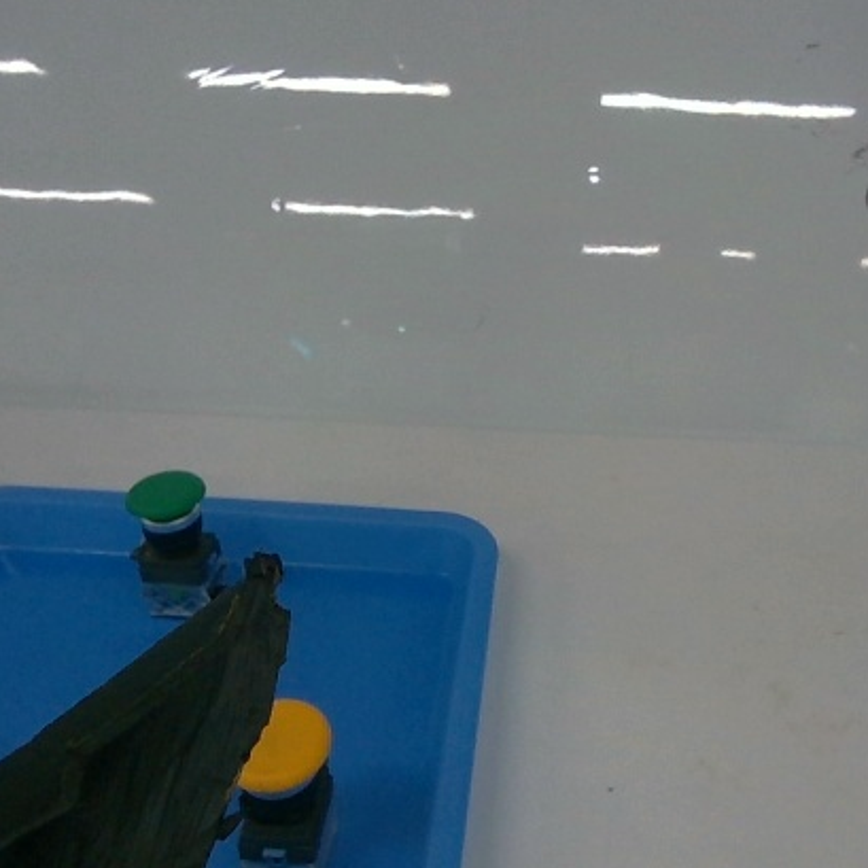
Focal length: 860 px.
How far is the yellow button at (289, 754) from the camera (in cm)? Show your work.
Real span ≈ 3.5 cm
Edges: (269, 799), (313, 705)
Apparent span = √((313 − 269)² + (799 − 705)²) = 104 px
Depth = focal length × real span / apparent span = 860 × 3.5 / 104 = 28.9 cm
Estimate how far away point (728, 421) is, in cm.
67.2
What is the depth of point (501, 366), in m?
0.659
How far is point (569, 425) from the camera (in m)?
0.669
